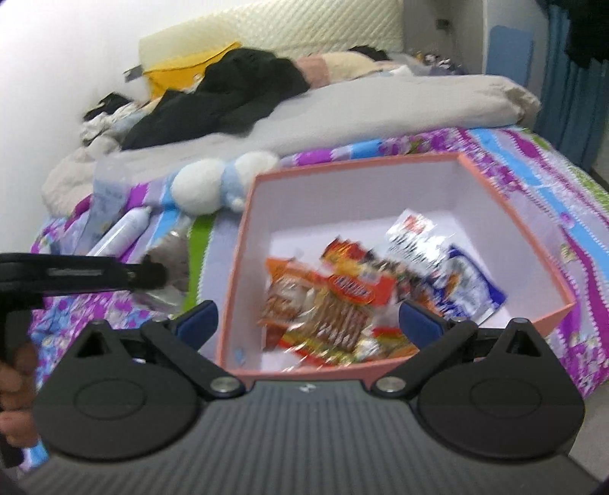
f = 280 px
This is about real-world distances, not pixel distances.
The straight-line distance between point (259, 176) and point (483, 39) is 1855 millimetres.
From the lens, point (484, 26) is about 1143 millimetres away.
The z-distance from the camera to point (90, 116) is 1348 millimetres.
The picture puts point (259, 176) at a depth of 419 millimetres.
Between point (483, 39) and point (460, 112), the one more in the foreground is point (460, 112).
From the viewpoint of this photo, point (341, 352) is 288 millimetres away.
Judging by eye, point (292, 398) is 52 millimetres from the camera.
